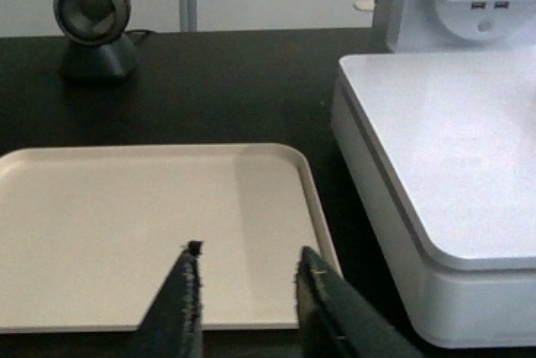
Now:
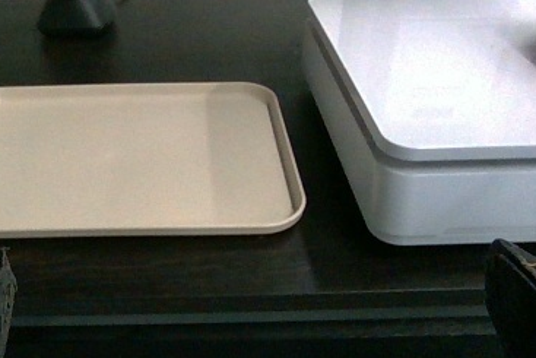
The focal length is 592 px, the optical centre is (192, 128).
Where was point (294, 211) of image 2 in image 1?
hidden
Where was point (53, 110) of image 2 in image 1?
[80, 174]
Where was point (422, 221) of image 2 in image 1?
[471, 326]
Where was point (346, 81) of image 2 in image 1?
[387, 167]
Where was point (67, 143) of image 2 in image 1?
[97, 216]
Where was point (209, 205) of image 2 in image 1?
[246, 292]
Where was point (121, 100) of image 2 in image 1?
[149, 162]
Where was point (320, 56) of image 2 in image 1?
[354, 126]
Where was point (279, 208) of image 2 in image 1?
hidden
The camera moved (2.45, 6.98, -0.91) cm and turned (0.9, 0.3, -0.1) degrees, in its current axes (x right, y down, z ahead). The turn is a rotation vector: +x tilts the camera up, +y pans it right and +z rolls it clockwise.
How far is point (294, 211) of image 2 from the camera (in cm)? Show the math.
Same point in image 1: hidden, so can't triangulate
Estimated depth ≈ 42.9 cm
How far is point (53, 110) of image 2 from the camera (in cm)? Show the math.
Same point in image 1: (80, 174)
Lens distortion: small
With the camera's turn undone = (80, 174) rotated by (-0.9, -0.3, 0.1) degrees = (77, 183)
Disparity in y = 183 - 110 = 73 px
Pixels from centre = 183 - 128 = 55 px
Depth = (focal length * move down - pixels from centre * move ahead) / disparity = (592 * 6.98 - 55 * (-0.91)) / 73 = (4132.16 - (-50.05)) / 73 = 4182.21 / 73 = 57.3 cm
